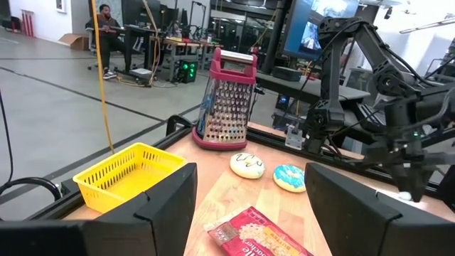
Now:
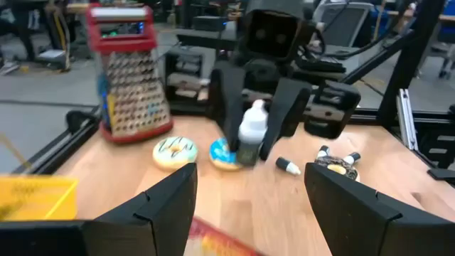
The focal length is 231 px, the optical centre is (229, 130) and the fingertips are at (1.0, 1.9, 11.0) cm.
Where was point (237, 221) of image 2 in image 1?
[290, 227]
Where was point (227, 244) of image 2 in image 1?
[283, 237]
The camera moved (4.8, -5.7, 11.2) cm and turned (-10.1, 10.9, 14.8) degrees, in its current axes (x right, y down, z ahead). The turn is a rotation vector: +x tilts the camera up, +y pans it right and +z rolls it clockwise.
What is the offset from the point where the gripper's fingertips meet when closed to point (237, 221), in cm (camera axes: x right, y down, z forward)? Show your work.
Match in image 1: (290, 227)
Lens distortion: small
With the camera's turn undone = (290, 227) rotated by (10.1, -10.9, -14.8) degrees = (259, 168)
Shift in y = 168 − 221 = -53 px
Pixels from centre = 168 − 130 = 38 px
Depth = (focal length × move down − pixels from centre × move ahead) ÷ shift = (231 × (-5.7) − 38 × 11.2) ÷ (-53) = (-1316.7 − 425.6) ÷ (-53) = -1742.3 ÷ (-53) = 32.9 cm
Right of the camera = (x − centre x) × depth ÷ focal length = (237 − 229) × 32.9 ÷ 231 = 1.1 cm
Down from the camera = (y − centre y) × depth ÷ focal length = (221 − 130) × 32.9 ÷ 231 = 13.0 cm
From the fingertips = (right, down, depth) − fingertips = (1.1, 13.0, 32.9) − (1.0, 1.9, 11.0) = (0.1, 11.1, 21.9) cm
Between the fingers? no
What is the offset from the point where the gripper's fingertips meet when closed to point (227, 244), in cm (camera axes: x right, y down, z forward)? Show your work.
Match in image 1: (283, 237)
Lens distortion: small
With the camera's turn undone = (283, 237) rotated by (10.1, -10.9, -14.8) degrees = (255, 178)
Shift in y = 178 − 244 = -66 px
Pixels from centre = 178 − 130 = 48 px
Depth = (focal length × move down − pixels from centre × move ahead) ÷ shift = (231 × (-5.7) − 48 × 11.2) ÷ (-66) = (-1316.7 − 537.6) ÷ (-66) = -1854.3 ÷ (-66) = 28.1 cm
Right of the camera = (x − centre x) × depth ÷ focal length = (227 − 229) × 28.1 ÷ 231 = -0.2 cm
Down from the camera = (y − centre y) × depth ÷ focal length = (244 − 130) × 28.1 ÷ 231 = 13.9 cm
From the fingertips = (right, down, depth) − fingertips = (-0.2, 13.9, 28.1) − (1.0, 1.9, 11.0) = (-1.2, 12.0, 17.1) cm
Between the fingers? no
